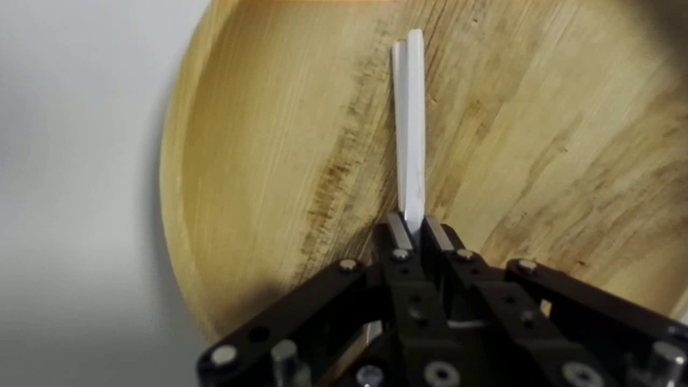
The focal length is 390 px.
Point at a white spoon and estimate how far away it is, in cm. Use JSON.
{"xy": [414, 128], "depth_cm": 16.5}
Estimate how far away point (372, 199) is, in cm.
18.6
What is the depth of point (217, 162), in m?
0.166
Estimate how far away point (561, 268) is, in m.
0.206
